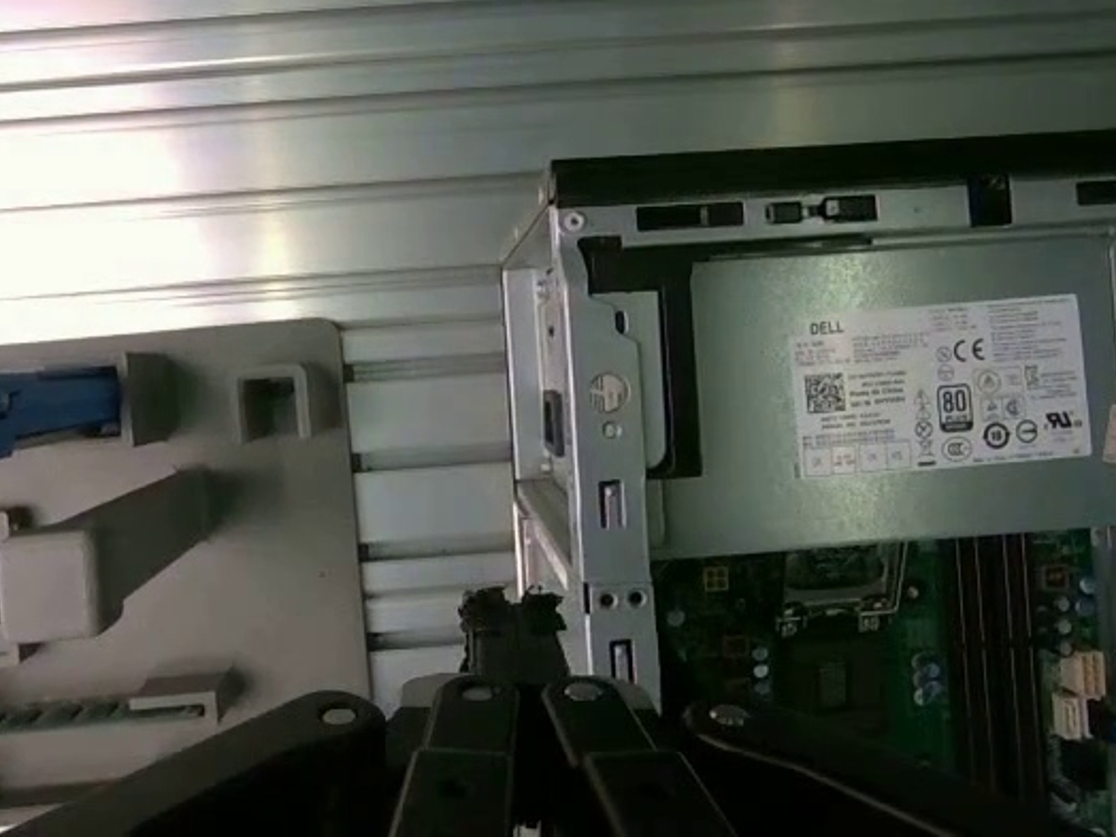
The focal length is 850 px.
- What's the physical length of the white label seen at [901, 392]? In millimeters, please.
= 76
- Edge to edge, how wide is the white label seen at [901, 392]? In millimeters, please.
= 42
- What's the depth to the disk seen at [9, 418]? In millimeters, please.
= 247
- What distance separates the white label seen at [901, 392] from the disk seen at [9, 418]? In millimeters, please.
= 249
